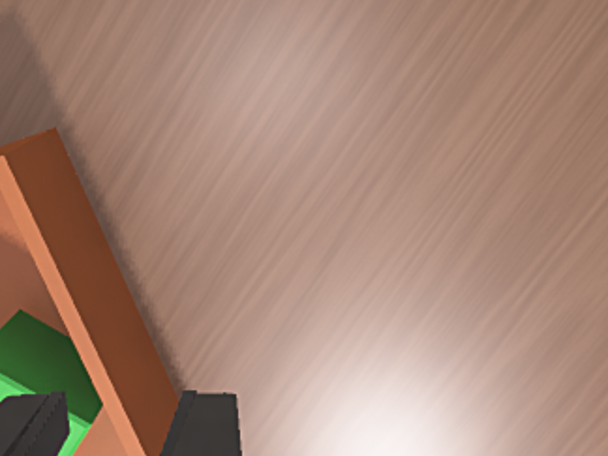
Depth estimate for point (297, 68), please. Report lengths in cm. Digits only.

24.9

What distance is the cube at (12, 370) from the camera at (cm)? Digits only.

24.4

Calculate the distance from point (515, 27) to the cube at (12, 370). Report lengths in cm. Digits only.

16.7

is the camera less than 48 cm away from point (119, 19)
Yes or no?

yes

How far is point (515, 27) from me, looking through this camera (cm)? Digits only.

24.2

